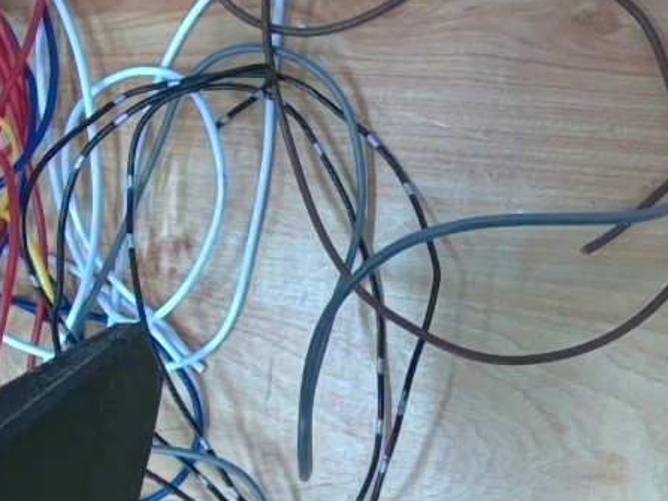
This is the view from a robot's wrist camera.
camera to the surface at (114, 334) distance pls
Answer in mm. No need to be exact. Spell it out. One hundred thirty-nine millimetres
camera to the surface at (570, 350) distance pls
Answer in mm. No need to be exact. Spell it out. One hundred ninety-four millimetres
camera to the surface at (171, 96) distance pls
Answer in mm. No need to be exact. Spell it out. Two hundred fifteen millimetres
